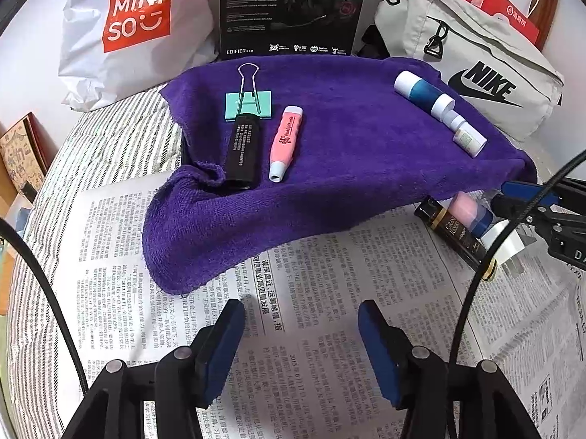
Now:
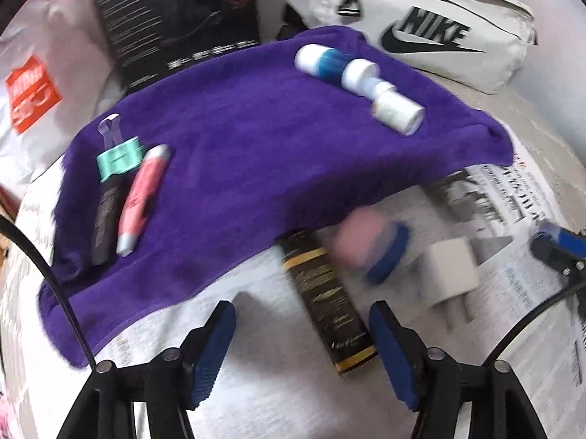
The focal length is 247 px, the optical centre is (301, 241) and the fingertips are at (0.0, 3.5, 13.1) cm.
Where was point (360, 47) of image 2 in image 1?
[439, 83]
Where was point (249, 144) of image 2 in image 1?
[375, 130]
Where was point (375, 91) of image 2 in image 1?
[455, 121]
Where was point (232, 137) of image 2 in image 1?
[359, 121]
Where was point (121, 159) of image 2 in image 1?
[254, 105]
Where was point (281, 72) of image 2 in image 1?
[379, 85]
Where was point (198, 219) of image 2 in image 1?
[349, 171]
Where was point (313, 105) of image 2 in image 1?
[411, 118]
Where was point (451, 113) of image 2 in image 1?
[503, 148]
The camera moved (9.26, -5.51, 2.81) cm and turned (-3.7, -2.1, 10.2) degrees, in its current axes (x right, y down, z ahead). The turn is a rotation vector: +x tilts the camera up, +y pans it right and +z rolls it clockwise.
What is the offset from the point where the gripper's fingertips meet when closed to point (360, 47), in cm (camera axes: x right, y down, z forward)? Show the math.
Match in image 1: (439, 83)
Lens distortion: too large to triangulate
Depth by eye ~ 20.4 cm
Right of the camera ~ 6.5 cm
Down from the camera ~ -21.5 cm
From the fingertips = (right, down, depth) - fingertips = (6.5, -21.5, 20.4) - (0.0, 3.5, 13.1) = (6.5, -25.0, 7.3) cm
Between the fingers? no
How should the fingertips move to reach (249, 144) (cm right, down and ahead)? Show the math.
Match in image 1: (375, 130)
Lens distortion: too large to triangulate
Depth by eye ~ 16.7 cm
Right of the camera ~ -3.8 cm
Down from the camera ~ -7.1 cm
From the fingertips = (right, down, depth) - fingertips = (-3.8, -7.1, 16.7) - (0.0, 3.5, 13.1) = (-3.8, -10.6, 3.6) cm
Between the fingers? no
